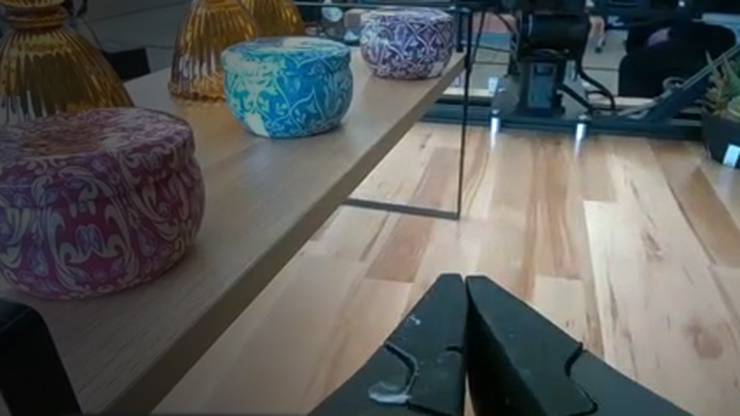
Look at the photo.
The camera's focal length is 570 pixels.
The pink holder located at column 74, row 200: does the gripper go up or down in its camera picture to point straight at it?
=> Up.
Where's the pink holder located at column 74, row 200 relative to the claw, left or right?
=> Left.
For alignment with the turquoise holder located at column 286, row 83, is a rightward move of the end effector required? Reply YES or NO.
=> NO.
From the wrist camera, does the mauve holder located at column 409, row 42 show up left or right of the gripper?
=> Left.
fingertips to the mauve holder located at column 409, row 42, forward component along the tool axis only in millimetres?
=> 279 millimeters.
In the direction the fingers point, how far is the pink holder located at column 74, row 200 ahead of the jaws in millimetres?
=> 36 millimeters.
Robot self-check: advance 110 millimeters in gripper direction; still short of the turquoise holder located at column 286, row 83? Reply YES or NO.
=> YES.
